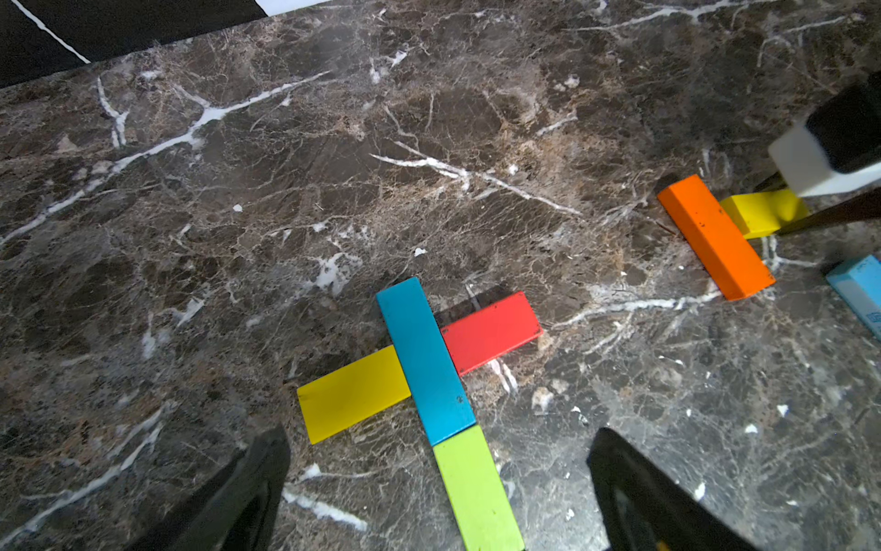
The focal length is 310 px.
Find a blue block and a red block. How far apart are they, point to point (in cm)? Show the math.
Blue block: at (429, 370), depth ≈ 18.4 cm
Red block: at (500, 328), depth ≈ 19.4 cm
Difference in the image plane ≈ 4.9 cm
Depth difference = 19.4 - 18.4 = 1.0 cm
Straight-line distance = √(difference in the image plane² + depth difference²) = √(4.9² + 1.0²) = 5.0 cm
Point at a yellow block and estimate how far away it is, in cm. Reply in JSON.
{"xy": [365, 387], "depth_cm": 17.9}
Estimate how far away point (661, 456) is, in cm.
19.1
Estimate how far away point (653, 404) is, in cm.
20.0
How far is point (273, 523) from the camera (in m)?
0.088
